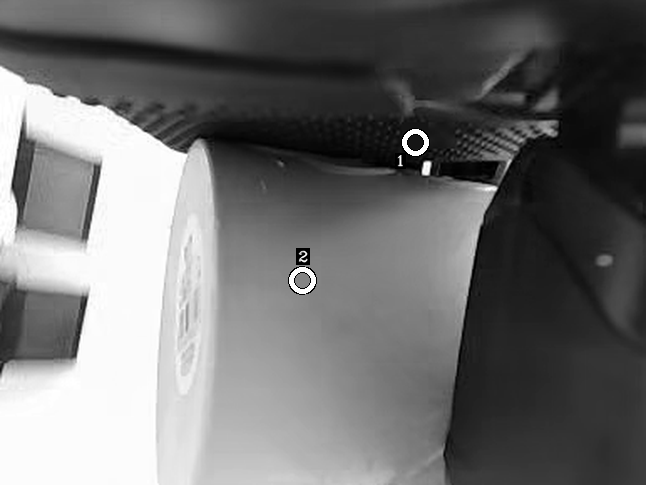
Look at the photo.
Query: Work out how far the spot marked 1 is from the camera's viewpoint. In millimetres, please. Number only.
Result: 76
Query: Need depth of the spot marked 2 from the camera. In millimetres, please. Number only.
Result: 71
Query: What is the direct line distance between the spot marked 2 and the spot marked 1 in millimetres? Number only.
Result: 27
